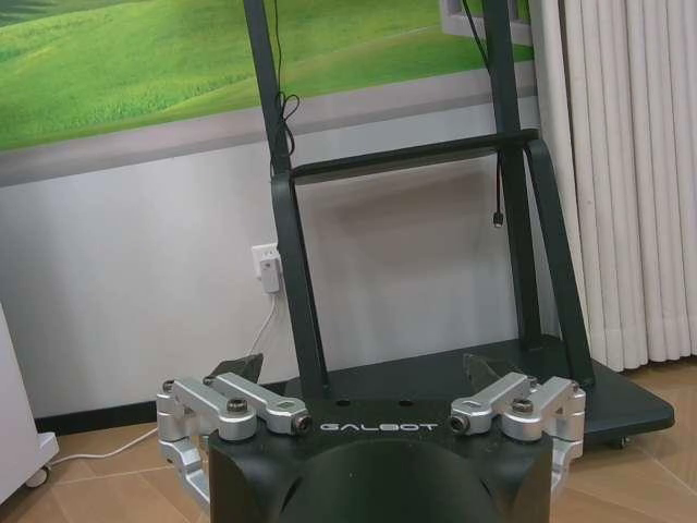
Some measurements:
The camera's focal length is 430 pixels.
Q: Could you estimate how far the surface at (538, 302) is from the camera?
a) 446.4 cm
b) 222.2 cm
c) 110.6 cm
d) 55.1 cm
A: c) 110.6 cm
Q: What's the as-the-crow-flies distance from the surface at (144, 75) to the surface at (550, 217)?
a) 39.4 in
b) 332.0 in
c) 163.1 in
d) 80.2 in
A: a) 39.4 in
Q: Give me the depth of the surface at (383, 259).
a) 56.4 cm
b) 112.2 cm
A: b) 112.2 cm
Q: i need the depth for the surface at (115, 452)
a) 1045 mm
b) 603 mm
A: a) 1045 mm
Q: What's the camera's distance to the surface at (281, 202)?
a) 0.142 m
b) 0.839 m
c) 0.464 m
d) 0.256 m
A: b) 0.839 m
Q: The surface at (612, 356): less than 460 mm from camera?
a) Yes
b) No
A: b) No
